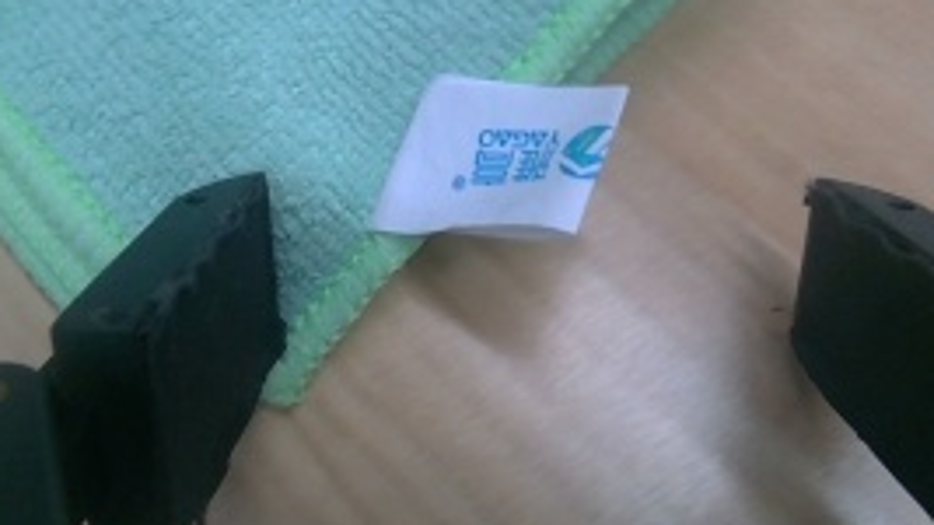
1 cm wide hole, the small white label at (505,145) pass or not No
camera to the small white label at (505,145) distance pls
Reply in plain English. The small white label at (505,145) lies at roughly 9 cm from the camera.
